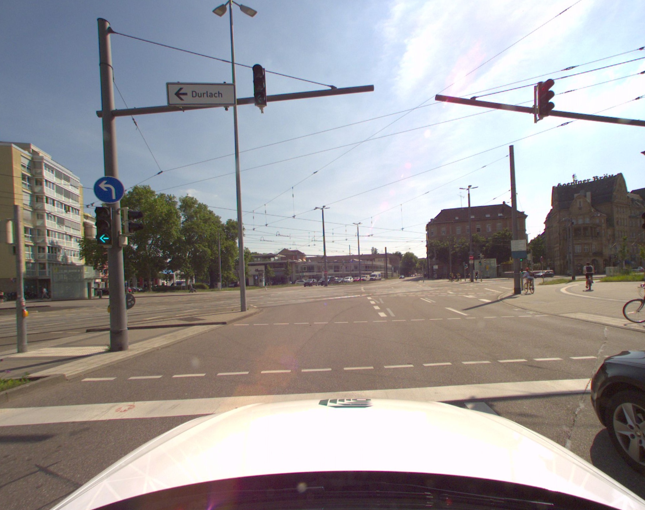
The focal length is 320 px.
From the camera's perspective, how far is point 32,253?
2131 inches

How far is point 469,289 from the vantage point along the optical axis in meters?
28.1

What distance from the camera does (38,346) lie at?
8.83 metres

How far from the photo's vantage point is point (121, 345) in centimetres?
730

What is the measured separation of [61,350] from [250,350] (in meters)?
4.77

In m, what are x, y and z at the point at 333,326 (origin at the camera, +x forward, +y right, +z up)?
(10.33, 0.41, -2.32)

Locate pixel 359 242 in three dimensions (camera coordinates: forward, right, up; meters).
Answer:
(77.32, 9.27, 2.97)

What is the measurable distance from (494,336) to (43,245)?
6818cm

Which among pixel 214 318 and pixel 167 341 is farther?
pixel 214 318

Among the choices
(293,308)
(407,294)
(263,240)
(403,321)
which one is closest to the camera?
(403,321)

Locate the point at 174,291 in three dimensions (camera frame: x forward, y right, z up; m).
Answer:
(54.57, -24.40, -6.11)

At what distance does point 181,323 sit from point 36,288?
59.1 metres

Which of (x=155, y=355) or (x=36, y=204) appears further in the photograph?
(x=36, y=204)

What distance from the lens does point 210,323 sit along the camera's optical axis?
11.1 metres

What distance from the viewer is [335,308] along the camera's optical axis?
16329 millimetres

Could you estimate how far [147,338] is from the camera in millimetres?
8759

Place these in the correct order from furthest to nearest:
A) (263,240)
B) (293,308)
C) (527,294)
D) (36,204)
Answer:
(36,204) → (263,240) → (527,294) → (293,308)

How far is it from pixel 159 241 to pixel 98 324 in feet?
172

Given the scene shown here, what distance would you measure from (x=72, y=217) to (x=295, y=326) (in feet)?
234

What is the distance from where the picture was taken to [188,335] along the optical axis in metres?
9.10

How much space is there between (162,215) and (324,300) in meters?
46.4

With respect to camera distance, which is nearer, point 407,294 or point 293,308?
point 293,308

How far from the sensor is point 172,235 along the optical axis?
59.7 m
